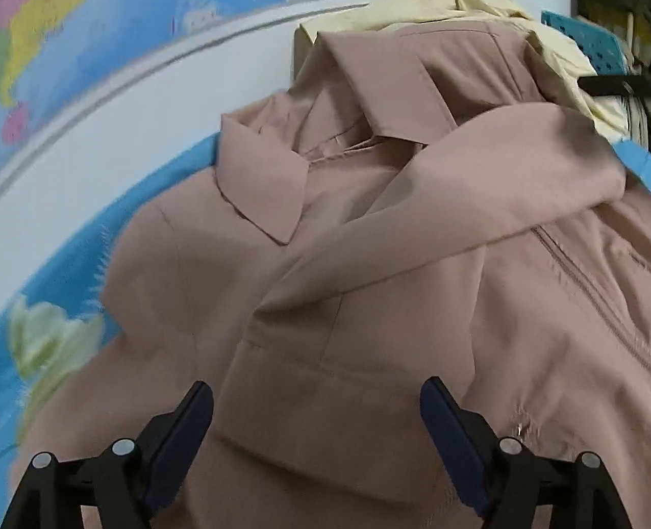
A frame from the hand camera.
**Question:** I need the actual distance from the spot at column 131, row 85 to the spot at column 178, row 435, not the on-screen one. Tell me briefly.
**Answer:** Around 0.268 m.

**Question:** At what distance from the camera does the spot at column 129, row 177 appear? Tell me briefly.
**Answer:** Its depth is about 0.245 m.

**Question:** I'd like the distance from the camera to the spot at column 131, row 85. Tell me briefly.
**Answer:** Around 0.198 m.

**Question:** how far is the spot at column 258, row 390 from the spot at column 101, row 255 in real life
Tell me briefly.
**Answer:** It comes to 0.226 m.

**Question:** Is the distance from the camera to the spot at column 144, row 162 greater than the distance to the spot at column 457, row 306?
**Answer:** Yes

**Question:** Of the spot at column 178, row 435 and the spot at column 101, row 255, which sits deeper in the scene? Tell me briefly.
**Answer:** The spot at column 101, row 255 is the more distant one.

